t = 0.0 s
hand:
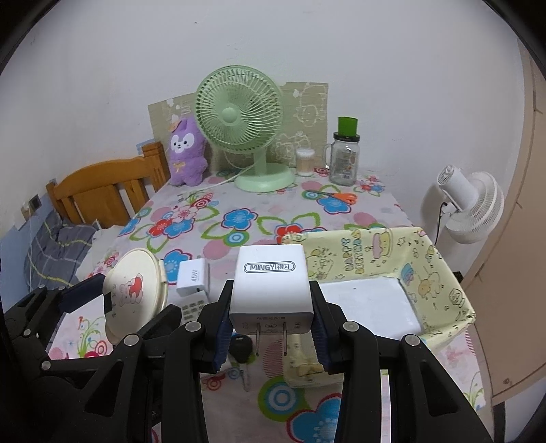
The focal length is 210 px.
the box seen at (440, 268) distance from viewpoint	19cm.
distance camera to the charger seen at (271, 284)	10cm.
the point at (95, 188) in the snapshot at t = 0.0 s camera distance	70cm.
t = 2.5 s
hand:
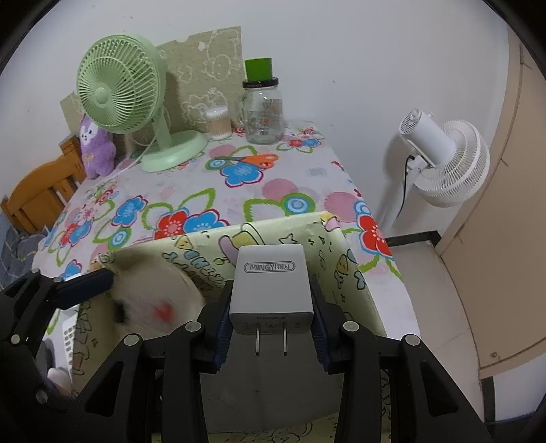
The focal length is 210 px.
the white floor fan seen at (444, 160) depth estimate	39cm.
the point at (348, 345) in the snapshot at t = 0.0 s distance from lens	7cm.
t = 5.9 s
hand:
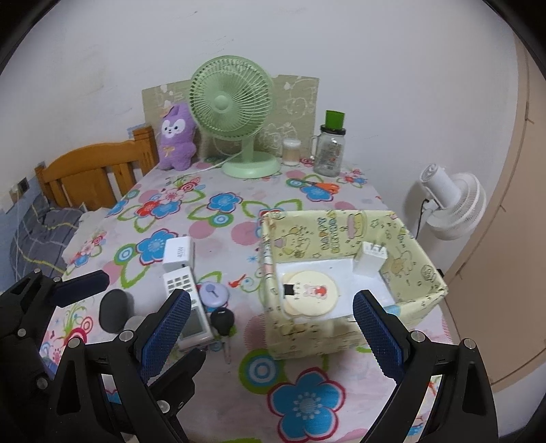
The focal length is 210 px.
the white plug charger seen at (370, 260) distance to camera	28cm.
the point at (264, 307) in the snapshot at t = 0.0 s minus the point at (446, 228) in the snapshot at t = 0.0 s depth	-47cm.
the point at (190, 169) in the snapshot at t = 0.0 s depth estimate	58cm.
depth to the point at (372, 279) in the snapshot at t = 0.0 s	28cm.
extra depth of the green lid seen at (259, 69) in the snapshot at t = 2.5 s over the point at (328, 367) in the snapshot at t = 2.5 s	24cm.
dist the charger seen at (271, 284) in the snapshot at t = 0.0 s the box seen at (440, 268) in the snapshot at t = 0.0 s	22cm.
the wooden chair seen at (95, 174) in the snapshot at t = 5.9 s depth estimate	66cm.
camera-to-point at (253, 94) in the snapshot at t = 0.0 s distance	35cm.
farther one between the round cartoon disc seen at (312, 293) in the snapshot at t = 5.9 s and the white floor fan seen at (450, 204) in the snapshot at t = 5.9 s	The white floor fan.
